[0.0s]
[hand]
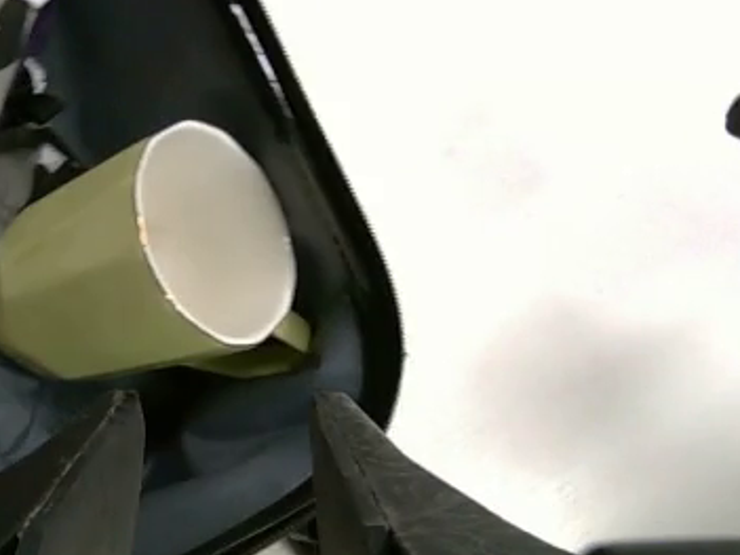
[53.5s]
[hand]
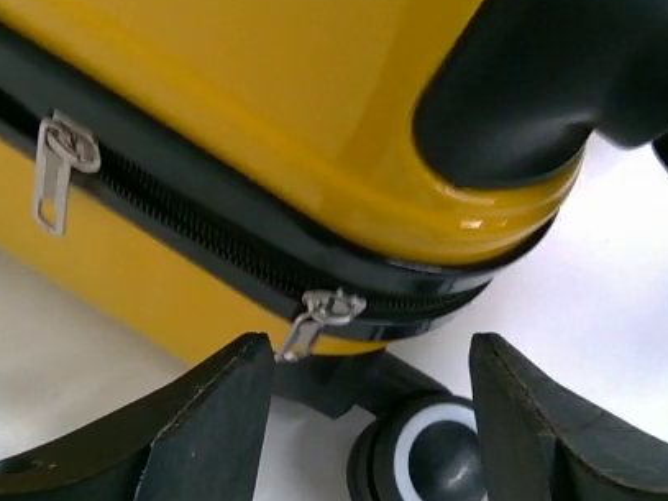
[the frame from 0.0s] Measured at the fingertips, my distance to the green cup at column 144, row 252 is 0.123 m.
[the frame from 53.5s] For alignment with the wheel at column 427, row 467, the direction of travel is right.
